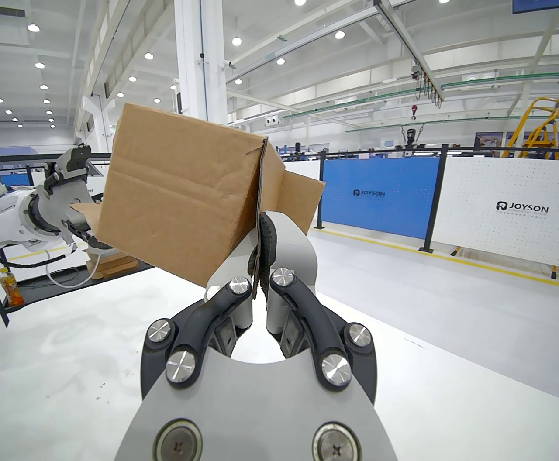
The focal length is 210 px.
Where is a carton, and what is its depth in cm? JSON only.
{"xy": [189, 186], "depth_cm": 11.5}
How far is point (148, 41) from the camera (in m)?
3.472
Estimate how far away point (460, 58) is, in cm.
349.7
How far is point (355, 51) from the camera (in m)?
4.140
